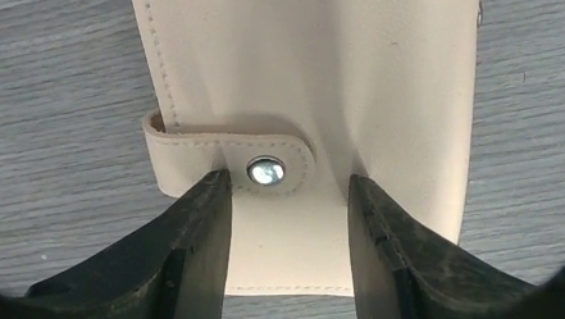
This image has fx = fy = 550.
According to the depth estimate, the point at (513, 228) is 16.6 centimetres from the camera.
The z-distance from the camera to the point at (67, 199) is 17.7 centimetres.
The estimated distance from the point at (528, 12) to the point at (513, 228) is 6.8 centimetres.
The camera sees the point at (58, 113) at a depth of 15.8 centimetres.
